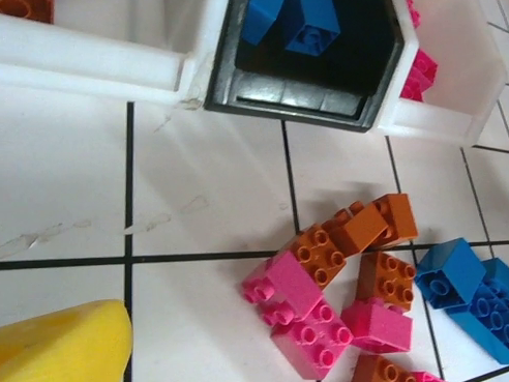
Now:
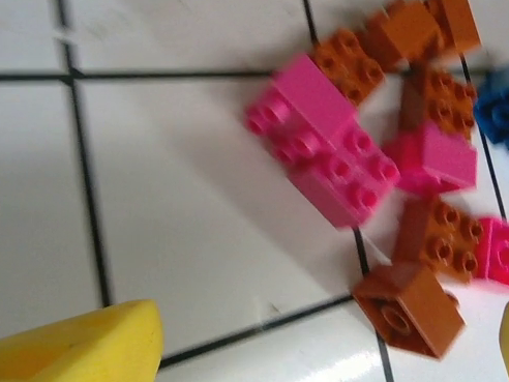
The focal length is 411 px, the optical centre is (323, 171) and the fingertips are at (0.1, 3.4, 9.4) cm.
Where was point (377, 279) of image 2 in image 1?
out of view
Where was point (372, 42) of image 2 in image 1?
[338, 236]
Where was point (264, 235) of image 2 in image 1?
out of view
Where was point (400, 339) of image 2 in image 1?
out of view
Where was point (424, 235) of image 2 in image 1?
out of view
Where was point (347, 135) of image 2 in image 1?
[314, 307]
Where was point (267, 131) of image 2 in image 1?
[257, 303]
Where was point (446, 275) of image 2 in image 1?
out of view
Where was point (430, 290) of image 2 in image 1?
out of view
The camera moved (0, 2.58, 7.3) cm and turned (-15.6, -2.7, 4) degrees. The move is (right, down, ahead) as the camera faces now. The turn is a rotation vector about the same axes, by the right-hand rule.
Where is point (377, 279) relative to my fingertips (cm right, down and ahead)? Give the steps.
Match in image 1: out of view, so can't triangulate
Estimated depth: about 17.1 cm
Right of the camera = (x - centre x) * depth / focal length = (377 - 323) * 17.1 / 411 = 2.2 cm
Down from the camera = (y - centre y) * depth / focal length = (279 - 171) * 17.1 / 411 = 4.5 cm
From the fingertips = (right, down, depth) - fingertips = (2.2, 4.5, 17.1) - (0.1, 3.4, 9.4) = (2.1, 1.1, 7.7) cm
Would the fingertips close on that exact spot? no
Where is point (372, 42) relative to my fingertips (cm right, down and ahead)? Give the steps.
Match in image 1: (338, 236)
Lens distortion: small
With the camera's turn undone = (338, 236) rotated by (15.6, 2.7, -4) degrees = (358, 122)
Parallax in y = 122 - 42 = 80 px
Pixels from centre = 122 - 171 = -49 px
Depth = (focal length * move down - pixels from centre * move ahead) / parallax = (411 * 2.58 - (-49) * 7.3) / 80 = (1060.38 - (-357.7)) / 80 = 1418.08 / 80 = 17.7 cm
Right of the camera = (x - centre x) * depth / focal length = (372 - 323) * 17.7 / 411 = 2.1 cm
Down from the camera = (y - centre y) * depth / focal length = (42 - 171) * 17.7 / 411 = -5.6 cm
From the fingertips = (right, down, depth) - fingertips = (2.1, -5.6, 17.7) - (0.1, 3.4, 9.4) = (2.0, -9.0, 8.3) cm
Would the fingertips close on that exact spot? no
